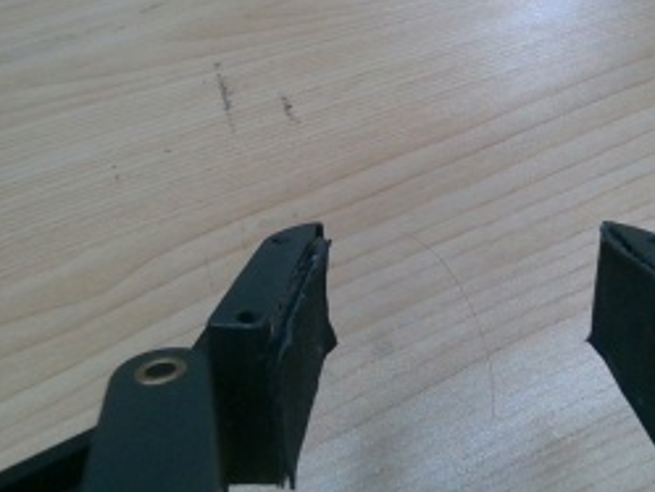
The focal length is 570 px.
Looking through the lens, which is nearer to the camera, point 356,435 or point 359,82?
point 356,435

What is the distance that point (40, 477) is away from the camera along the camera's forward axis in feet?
0.22

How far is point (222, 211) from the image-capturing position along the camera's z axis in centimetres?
19.0

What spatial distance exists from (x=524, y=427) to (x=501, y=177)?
7.8 centimetres

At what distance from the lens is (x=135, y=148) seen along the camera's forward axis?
0.21 metres

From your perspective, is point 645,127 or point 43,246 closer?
point 645,127

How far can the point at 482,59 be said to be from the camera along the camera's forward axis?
20.7 centimetres

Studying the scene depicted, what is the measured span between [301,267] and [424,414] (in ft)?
0.23

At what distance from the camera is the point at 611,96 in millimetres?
185

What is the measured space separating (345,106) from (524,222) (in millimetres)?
79

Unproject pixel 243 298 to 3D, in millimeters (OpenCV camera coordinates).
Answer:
(-11, 7, 80)

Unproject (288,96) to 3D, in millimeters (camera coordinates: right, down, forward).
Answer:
(-14, -56, 216)

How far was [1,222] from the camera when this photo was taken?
207mm

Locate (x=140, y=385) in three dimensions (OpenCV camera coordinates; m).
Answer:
(-0.021, 0.016, 0.069)

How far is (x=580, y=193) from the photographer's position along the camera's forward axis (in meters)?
0.17

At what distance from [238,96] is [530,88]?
108 millimetres

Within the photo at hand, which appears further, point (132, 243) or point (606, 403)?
point (132, 243)

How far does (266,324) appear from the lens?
7.3 centimetres

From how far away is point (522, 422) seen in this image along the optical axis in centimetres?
13.4

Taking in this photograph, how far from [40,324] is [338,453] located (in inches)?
3.88

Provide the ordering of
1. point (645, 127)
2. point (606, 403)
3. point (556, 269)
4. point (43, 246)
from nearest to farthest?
point (606, 403) < point (556, 269) < point (645, 127) < point (43, 246)

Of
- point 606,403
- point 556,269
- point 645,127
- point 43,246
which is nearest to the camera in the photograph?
point 606,403

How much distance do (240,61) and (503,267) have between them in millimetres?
137
